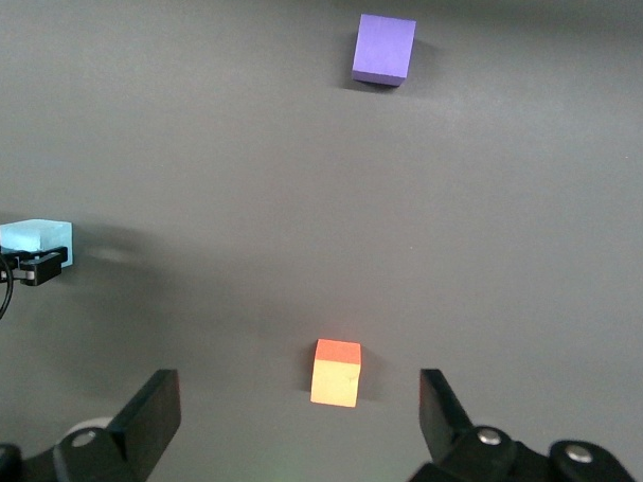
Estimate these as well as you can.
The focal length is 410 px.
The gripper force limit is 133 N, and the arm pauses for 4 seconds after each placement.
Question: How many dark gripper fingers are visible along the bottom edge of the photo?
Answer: Two

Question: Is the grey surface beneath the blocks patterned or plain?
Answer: It is plain

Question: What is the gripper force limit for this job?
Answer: 133 N

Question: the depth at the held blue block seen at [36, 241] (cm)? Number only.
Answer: 52.4

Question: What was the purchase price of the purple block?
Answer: The photo cannot show its price

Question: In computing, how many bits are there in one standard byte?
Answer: Eight bits

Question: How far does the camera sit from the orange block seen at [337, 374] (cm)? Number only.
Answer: 53.5

